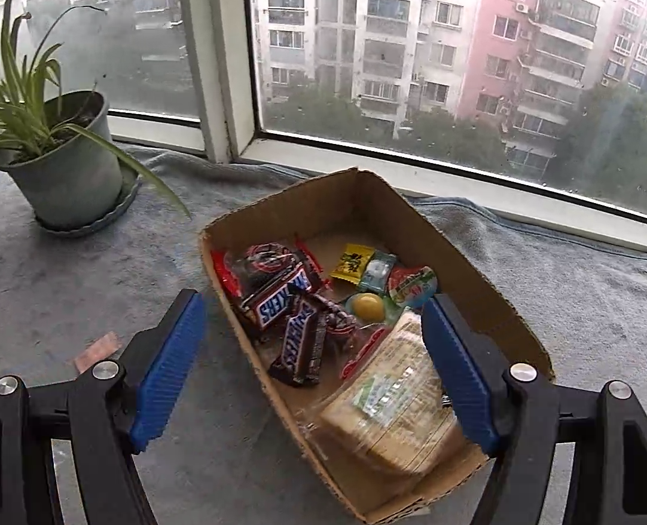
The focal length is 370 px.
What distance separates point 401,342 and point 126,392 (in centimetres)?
21.1

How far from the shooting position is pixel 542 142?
339 mm

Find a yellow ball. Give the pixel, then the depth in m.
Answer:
(367,306), 0.298 m

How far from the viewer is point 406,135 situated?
1.266ft

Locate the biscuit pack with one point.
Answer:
[393, 413]

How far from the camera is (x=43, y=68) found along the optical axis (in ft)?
0.79

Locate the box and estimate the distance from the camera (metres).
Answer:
(488,291), 0.261 metres

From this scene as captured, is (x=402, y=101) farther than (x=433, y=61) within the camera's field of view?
Yes

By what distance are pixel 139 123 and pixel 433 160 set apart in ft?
1.35

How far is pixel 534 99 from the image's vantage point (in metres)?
0.31

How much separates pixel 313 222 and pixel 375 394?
180 mm

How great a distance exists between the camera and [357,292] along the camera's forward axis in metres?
0.32

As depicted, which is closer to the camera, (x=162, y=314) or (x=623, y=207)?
(x=162, y=314)

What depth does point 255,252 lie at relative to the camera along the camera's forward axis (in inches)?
12.09

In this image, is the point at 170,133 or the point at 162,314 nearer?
the point at 162,314

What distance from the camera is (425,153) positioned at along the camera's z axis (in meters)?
0.40

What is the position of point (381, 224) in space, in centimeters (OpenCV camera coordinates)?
(5.6, -3.5, 34.9)

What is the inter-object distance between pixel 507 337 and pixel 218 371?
0.737ft

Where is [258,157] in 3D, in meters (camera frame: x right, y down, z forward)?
(-0.078, -0.124, 0.421)

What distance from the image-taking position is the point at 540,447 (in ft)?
0.18
